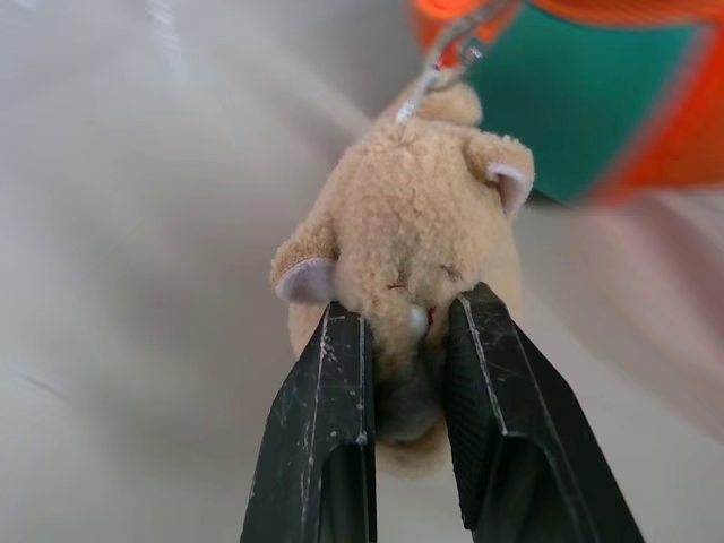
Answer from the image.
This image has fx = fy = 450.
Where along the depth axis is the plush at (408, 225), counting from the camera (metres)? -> About 0.078 m.
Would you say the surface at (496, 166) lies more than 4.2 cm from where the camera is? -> Yes.
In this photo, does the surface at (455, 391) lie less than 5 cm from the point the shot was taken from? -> No.
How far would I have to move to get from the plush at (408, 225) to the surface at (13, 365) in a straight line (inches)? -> About 6.0 in.
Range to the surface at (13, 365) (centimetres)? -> About 15.1 cm.
